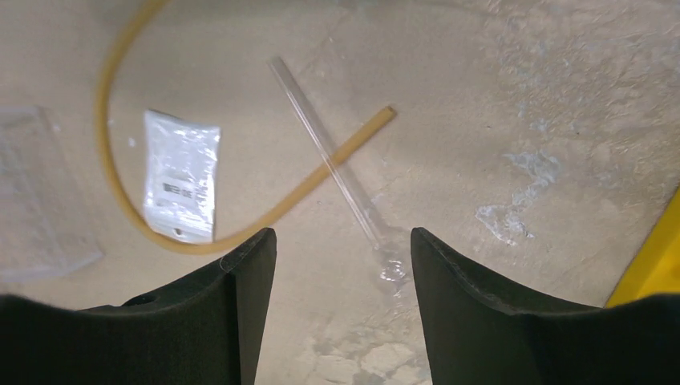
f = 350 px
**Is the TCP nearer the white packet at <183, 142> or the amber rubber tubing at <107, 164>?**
white packet

